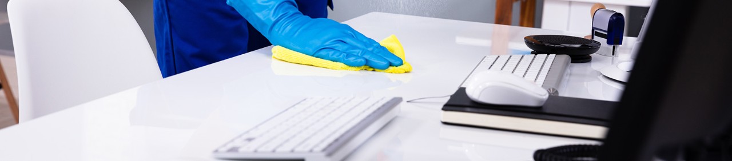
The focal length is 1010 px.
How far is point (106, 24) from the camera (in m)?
1.679
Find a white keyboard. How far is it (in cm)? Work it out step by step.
Location: (528, 67)
Edges: (475, 67), (566, 69)
Size in pixels = √((566 - 475)² + (69 - 67)²) = 91 px
Physical size ≈ 14.1 cm
Depth = focal length × physical size / size in pixels = 1010 × 14.1 / 91 = 156.5 cm
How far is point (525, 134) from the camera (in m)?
1.237
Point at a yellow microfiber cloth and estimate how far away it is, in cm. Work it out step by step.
Location: (339, 65)
Edges: (272, 56), (405, 59)
Size in pixels = √((405 - 272)² + (59 - 56)²) = 133 px
Physical size ≈ 21.9 cm
Depth = focal length × physical size / size in pixels = 1010 × 21.9 / 133 = 166.3 cm
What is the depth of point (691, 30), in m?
0.810
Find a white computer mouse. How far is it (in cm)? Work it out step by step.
Location: (505, 89)
Edges: (468, 84), (548, 96)
Size in pixels = √((548 - 468)² + (96 - 84)²) = 81 px
Physical size ≈ 10.1 cm
Depth = focal length × physical size / size in pixels = 1010 × 10.1 / 81 = 125.9 cm
